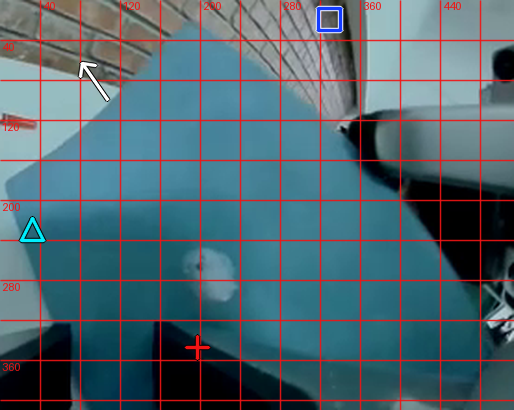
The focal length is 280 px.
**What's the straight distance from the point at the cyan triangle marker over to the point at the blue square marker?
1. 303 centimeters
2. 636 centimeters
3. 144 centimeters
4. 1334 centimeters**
3.

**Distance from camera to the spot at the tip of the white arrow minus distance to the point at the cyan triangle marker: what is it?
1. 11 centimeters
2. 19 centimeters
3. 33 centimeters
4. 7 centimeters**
3.

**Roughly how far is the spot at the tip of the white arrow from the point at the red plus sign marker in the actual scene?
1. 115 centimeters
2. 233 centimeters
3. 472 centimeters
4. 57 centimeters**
4.

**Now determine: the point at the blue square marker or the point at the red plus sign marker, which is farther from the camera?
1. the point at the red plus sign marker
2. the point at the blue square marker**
2.

